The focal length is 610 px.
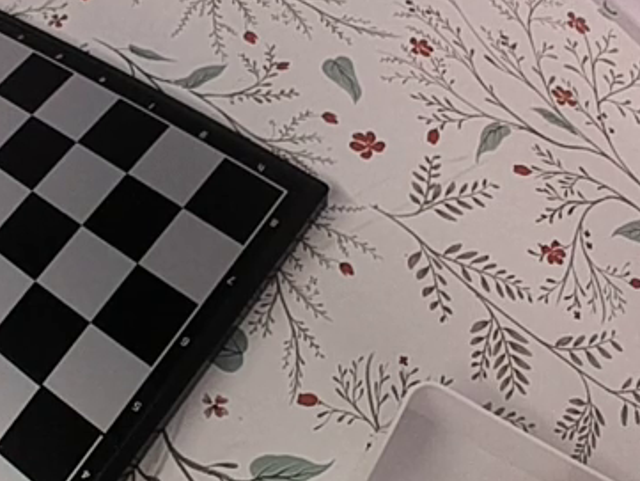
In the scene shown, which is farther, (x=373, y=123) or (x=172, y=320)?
(x=373, y=123)

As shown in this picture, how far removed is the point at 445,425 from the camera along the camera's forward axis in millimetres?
236

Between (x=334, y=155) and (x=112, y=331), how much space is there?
13.5 centimetres

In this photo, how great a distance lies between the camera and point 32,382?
0.698 ft

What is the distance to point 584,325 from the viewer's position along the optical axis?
0.27m

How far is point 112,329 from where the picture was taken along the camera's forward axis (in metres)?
0.23

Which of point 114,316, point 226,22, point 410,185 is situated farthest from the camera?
point 226,22

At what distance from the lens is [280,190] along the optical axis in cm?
26.3

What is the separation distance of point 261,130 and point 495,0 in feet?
0.62

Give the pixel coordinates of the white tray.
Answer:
(476, 462)

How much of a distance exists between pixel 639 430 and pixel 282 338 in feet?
0.57

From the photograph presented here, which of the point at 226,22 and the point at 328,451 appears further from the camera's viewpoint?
the point at 226,22

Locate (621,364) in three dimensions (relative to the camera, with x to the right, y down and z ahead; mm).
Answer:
(147, 57, 265)

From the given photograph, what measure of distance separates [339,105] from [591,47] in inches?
7.29

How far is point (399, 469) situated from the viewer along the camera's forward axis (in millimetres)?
231

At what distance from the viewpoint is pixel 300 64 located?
318 mm

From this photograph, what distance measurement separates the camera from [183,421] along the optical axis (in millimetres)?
230

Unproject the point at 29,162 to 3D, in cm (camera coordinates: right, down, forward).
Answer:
(-13.3, -3.7, 25.5)
